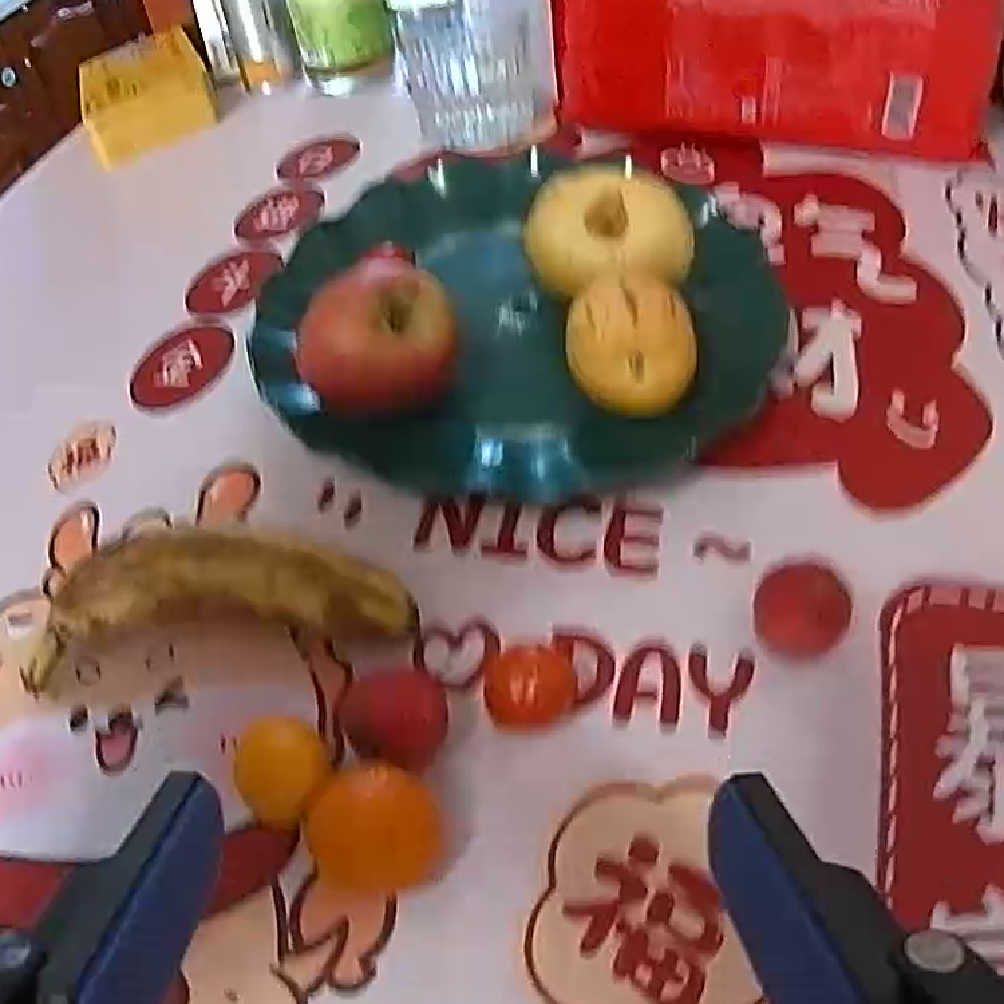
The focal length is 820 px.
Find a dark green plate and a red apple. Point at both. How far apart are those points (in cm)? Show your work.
Dark green plate: at (517, 434), depth ≈ 32.4 cm
Red apple: at (376, 331), depth ≈ 29.6 cm
Difference across the image ≈ 6.4 cm
Depth difference = 32.4 - 29.6 = 2.8 cm
Distance = sqrt(difference across the image^2 + depth difference^2) = sqrt(6.4^2 + 2.8^2) = 7.0 cm
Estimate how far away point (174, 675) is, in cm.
29.0
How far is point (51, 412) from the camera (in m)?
0.38
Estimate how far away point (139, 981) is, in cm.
8.0
